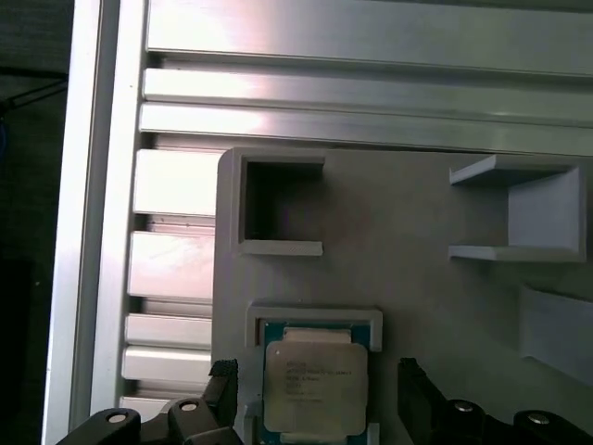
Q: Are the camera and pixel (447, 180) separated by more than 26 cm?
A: no
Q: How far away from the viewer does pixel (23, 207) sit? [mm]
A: 1035 mm
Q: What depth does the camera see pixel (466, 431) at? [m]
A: 0.097 m
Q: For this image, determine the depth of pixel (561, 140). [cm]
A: 17.6 cm
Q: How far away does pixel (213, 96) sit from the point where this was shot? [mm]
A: 180 mm
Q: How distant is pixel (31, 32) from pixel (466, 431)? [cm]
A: 140.7 cm
